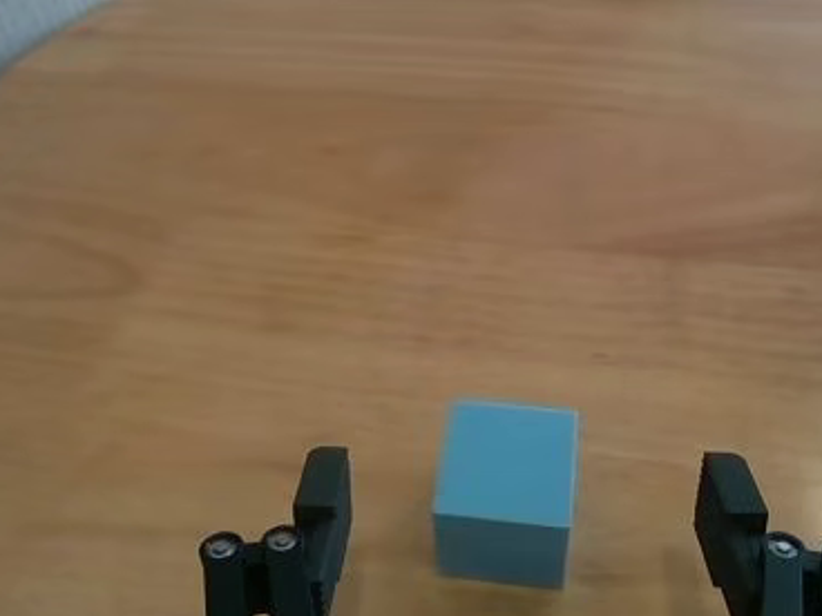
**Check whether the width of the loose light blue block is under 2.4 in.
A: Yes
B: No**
A

